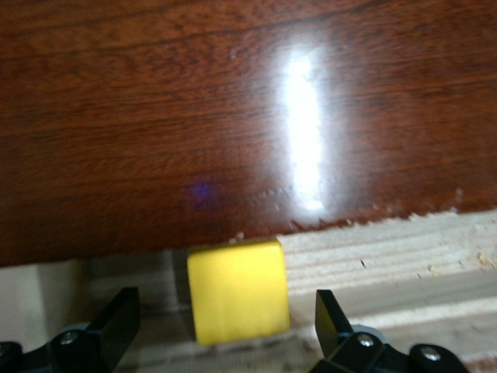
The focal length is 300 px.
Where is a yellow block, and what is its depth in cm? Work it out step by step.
Position in the image: (238, 280)
Opposite edges: (192, 298), (286, 286)
Apparent size = sqrt((286 - 192)^2 + (298 - 286)^2) = 95 px
True size: about 4.8 cm
Depth = focal length * true size / apparent size = 300 * 4.8 / 95 = 15.2 cm
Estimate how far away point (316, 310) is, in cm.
14.6
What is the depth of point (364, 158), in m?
0.12
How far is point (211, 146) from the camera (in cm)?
11.0
